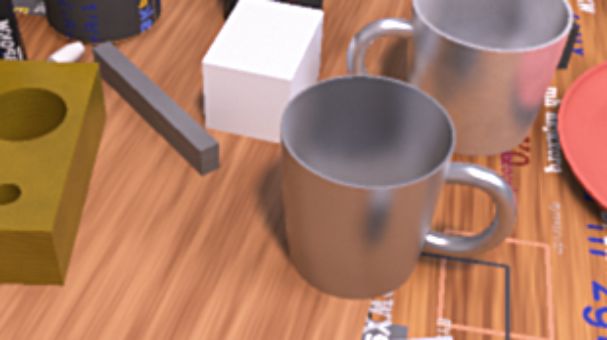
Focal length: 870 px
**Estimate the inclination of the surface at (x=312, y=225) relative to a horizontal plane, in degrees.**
~86 deg

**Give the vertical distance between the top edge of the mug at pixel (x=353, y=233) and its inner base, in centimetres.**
~7 cm

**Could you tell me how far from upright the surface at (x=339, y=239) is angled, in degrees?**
~4 deg

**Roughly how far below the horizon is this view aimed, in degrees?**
~43 deg

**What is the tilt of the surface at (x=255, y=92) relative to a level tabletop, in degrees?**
~90 deg

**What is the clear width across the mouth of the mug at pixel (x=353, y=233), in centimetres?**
~7 cm

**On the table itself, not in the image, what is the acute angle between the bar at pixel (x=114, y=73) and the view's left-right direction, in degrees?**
~51 deg

